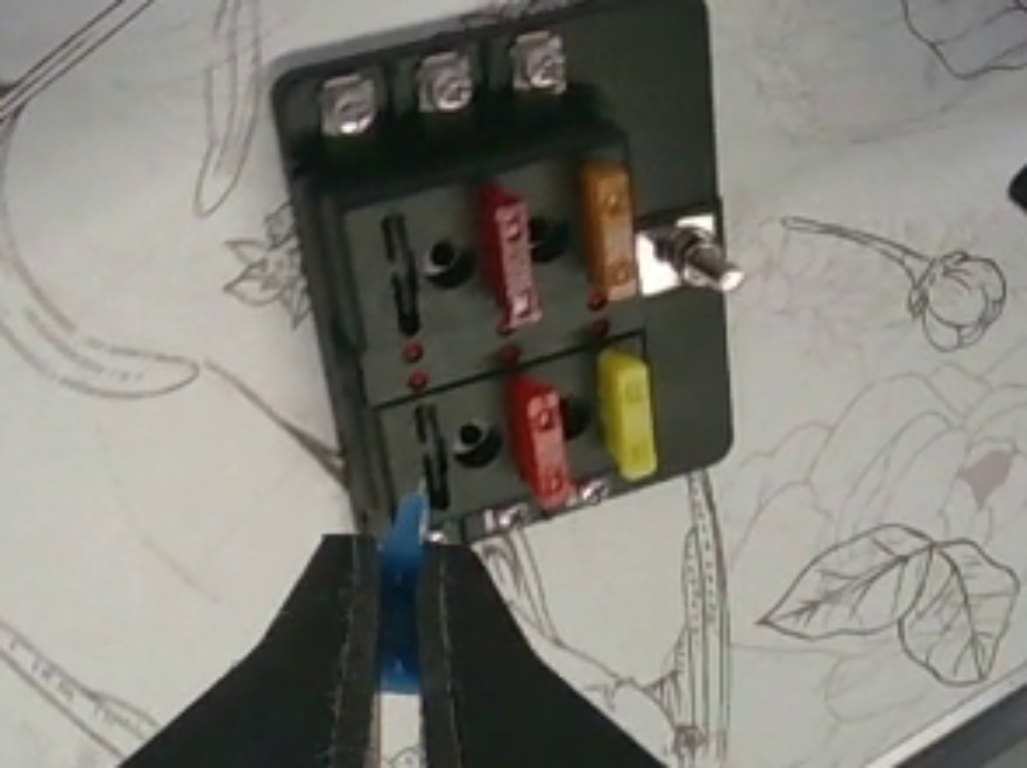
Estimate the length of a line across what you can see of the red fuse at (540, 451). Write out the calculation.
Physical size ≈ 2.0 cm
Edges: (530, 380), (548, 507)
Apparent size = √((548 - 530)² + (507 - 380)²) = 128 px
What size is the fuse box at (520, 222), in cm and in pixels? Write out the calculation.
Physical size ≈ 7.8 cm
Edges: (481, 27), (577, 506)
Apparent size = √((577 - 481)² + (506 - 27)²) = 489 px
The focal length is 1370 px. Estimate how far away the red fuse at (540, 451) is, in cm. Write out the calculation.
Distance from the camera = focal length × physical size / apparent size = 1370 × 2.0 / 128 = 21.4 cm
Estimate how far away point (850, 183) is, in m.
0.242
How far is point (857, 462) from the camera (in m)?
0.267
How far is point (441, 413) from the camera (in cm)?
20.8
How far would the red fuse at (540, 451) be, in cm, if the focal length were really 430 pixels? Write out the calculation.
Distance from the camera = focal length × physical size / apparent size = 430 × 2.0 / 128 = 6.7 cm
